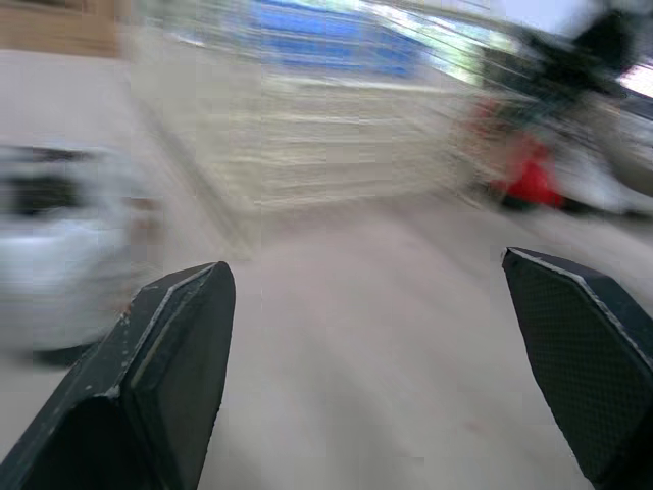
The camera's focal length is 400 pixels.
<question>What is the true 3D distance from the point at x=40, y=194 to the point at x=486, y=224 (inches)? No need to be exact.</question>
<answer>approx 12 in</answer>
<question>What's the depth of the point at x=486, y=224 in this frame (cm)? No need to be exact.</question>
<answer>Estimated at 35 cm.</answer>
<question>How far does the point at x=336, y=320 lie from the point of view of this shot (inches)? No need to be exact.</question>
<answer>8 in.</answer>
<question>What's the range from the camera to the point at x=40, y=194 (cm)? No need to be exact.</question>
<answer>Around 15 cm.</answer>
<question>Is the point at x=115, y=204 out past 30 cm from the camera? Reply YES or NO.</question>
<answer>NO</answer>
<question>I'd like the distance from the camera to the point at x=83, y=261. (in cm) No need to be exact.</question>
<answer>The point at x=83, y=261 sits about 14 cm away.</answer>
